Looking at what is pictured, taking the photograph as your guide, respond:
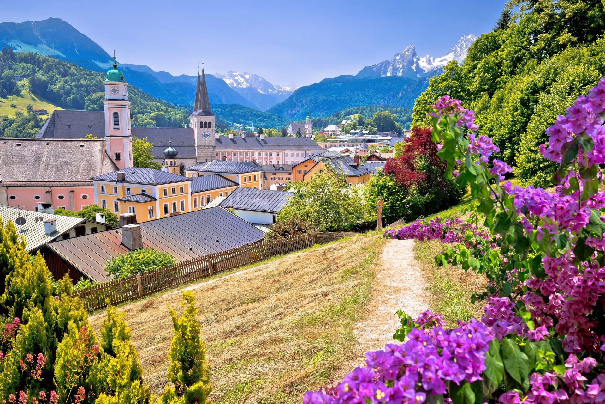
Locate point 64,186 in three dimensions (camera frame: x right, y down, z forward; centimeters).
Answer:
(-3376, -216, 5527)

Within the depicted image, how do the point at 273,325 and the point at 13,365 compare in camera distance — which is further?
the point at 273,325

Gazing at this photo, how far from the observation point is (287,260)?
17921 millimetres

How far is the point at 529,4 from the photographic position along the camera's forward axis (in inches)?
1302

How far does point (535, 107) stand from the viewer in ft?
68.9

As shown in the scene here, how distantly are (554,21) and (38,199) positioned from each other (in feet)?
206

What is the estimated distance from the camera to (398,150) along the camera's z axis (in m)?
51.8

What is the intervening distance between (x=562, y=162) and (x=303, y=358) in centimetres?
504

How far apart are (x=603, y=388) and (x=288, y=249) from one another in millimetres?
21022

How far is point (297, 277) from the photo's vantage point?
1325 centimetres

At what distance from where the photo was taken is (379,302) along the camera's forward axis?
856 centimetres

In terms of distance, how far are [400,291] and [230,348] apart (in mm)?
4147

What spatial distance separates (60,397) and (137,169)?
47963mm

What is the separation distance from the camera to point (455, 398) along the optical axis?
71.1 inches

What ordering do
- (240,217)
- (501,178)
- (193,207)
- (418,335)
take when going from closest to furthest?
(418,335), (501,178), (240,217), (193,207)

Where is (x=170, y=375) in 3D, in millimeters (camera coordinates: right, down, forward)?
(-1546, 2030, 4573)

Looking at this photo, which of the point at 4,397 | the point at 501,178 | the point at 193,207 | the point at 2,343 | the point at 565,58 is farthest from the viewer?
the point at 193,207

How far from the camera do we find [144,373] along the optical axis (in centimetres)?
730

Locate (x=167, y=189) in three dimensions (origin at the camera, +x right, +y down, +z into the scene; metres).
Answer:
(-16.43, -1.51, 47.34)

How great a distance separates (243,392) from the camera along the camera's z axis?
5609 millimetres

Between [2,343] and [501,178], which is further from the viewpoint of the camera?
[2,343]

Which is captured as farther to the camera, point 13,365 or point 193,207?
point 193,207

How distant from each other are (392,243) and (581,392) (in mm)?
14036
